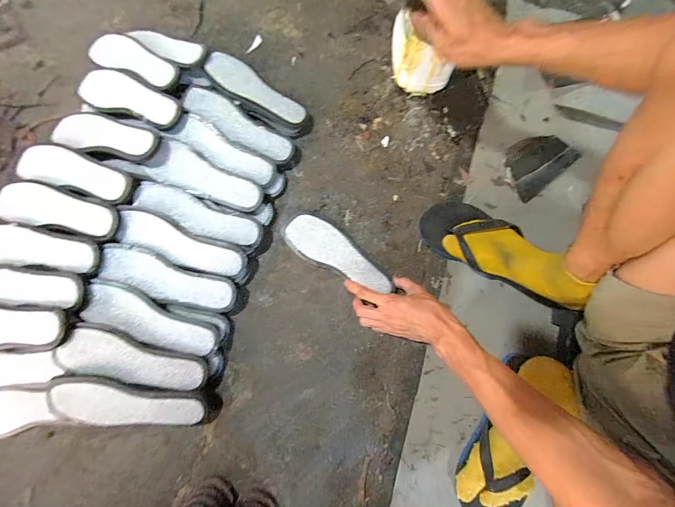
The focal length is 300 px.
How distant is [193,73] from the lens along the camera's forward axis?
585 millimetres

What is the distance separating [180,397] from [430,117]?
71.1 cm

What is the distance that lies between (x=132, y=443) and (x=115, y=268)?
0.300 metres

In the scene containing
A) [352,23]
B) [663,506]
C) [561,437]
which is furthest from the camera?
[352,23]

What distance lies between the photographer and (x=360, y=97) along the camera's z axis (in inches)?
25.69

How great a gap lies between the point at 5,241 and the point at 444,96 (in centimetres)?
85.1

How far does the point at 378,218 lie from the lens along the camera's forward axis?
1.952 ft

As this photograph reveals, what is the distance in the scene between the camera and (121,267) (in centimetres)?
50.4

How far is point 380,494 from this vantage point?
49.0 centimetres

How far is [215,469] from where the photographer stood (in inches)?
19.71

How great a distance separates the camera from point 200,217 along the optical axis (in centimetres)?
53.7

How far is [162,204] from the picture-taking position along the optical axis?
1.746 ft

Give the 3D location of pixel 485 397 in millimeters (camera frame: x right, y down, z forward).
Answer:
(180, 175, 363)

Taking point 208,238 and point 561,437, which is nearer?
point 561,437

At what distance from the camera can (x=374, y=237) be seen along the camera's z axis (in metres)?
0.584

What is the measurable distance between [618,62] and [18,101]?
1067 millimetres

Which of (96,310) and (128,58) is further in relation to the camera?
(128,58)

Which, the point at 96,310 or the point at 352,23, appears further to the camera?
the point at 352,23

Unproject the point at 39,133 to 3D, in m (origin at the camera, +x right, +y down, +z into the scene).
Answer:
(-0.622, -0.249, 0.622)

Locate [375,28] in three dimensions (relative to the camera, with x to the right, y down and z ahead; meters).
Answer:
(0.088, -0.522, 0.692)

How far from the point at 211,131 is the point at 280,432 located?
558 millimetres

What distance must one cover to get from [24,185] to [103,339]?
312 mm

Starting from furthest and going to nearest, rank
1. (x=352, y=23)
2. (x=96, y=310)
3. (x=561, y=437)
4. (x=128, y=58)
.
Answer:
(x=352, y=23) > (x=128, y=58) > (x=96, y=310) > (x=561, y=437)
